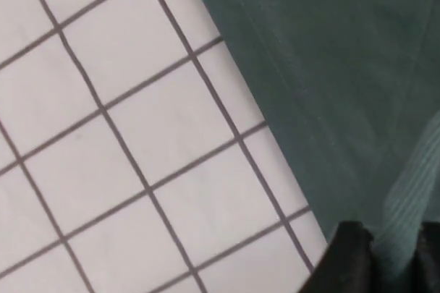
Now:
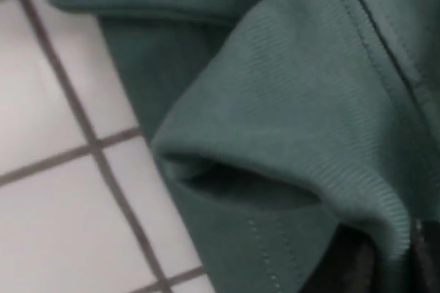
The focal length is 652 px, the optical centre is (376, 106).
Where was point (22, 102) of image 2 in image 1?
[292, 277]
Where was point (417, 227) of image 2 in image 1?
on the gripper
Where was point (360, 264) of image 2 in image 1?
on the gripper
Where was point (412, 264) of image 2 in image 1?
on the gripper
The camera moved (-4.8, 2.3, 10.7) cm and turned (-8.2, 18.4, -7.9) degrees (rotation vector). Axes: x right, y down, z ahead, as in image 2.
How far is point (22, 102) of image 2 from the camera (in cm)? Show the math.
Same point in image 1: (292, 277)
Lens distortion: small
Without the rotation = (292, 277) rotated by (8.2, -18.4, 7.9) degrees = (49, 163)
Parallax in y = 163 − 102 = 61 px
Pixels from centre = 163 − 106 = 57 px
Depth = (focal length × move down − pixels from centre × move ahead) ÷ parallax = (652 × 2.3 − 57 × 10.7) ÷ 61 = (1499.6 − 609.9) ÷ 61 = 889.7 ÷ 61 = 14.6 cm
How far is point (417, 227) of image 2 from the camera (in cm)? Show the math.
Same point in image 1: it moves with the camera, so can't triangulate
Estimated depth ≈ 11.3 cm
